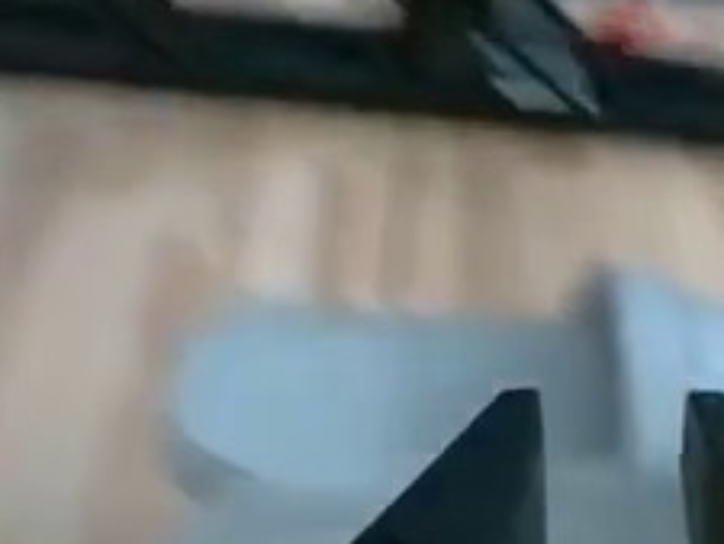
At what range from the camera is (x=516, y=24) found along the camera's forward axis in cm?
59.6

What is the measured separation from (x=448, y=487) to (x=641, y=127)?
21.30 inches

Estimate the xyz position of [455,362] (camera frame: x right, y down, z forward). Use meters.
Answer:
(0.033, 0.030, 0.353)

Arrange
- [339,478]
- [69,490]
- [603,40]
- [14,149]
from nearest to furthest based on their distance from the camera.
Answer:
[339,478] < [69,490] < [14,149] < [603,40]

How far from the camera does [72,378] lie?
42.9 cm

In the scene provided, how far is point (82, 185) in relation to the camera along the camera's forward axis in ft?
1.707

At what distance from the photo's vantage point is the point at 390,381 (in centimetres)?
34.1

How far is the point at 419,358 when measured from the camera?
0.351 meters

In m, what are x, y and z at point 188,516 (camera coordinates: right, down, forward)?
(-0.059, 0.086, 0.383)

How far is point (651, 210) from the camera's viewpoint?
0.543m

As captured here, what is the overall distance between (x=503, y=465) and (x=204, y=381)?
9.79 inches

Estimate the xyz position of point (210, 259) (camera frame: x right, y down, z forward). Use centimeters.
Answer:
(-6.5, -0.6, 48.9)

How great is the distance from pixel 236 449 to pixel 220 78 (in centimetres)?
31.7

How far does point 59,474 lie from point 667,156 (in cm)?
36.8

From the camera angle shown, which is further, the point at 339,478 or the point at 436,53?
the point at 436,53

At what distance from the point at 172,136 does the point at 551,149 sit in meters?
0.203

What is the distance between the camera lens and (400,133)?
577mm

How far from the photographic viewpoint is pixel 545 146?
58.2 centimetres

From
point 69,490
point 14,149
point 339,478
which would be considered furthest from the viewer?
point 14,149

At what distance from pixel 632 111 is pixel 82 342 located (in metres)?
0.326

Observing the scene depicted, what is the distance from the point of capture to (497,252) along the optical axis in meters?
0.507

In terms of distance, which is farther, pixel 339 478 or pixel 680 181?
pixel 680 181
